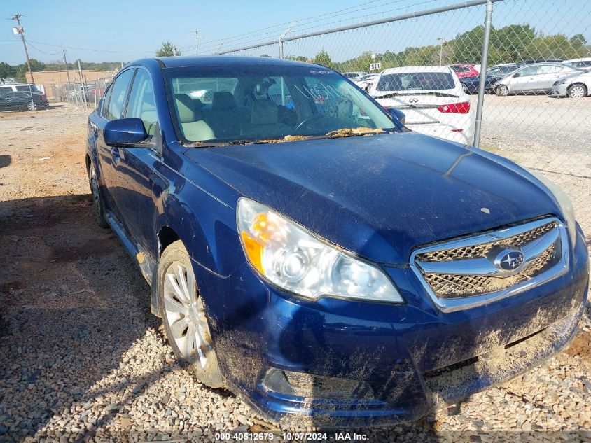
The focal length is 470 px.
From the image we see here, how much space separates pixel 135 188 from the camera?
121 inches

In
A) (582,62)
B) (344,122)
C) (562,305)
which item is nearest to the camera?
(562,305)

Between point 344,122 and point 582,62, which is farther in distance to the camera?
point 582,62

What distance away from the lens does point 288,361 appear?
175cm

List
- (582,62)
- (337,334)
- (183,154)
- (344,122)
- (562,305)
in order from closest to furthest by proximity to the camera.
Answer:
(337,334)
(562,305)
(183,154)
(344,122)
(582,62)

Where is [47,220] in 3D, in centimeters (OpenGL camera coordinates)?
(-291, 2, -547)

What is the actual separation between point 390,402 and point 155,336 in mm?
1707

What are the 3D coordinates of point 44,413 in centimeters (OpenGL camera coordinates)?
(-123, -94, -228)

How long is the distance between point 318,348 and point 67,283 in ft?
9.08

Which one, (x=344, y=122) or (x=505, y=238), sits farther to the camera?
(x=344, y=122)

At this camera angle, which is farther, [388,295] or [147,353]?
[147,353]

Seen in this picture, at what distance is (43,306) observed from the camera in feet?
10.9

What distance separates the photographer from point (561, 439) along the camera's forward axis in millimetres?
2060

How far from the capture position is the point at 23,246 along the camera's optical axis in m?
4.60

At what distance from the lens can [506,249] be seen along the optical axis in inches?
76.2

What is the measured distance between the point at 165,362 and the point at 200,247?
3.12 ft

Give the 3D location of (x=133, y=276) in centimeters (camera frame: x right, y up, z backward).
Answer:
(-133, -45, -383)

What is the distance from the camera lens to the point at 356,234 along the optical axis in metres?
1.80

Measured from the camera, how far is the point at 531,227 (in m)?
2.07

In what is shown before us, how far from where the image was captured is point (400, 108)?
291 inches

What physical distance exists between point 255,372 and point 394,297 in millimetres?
631

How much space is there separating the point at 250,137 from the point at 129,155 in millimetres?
914

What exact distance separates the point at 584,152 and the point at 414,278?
8.38 metres
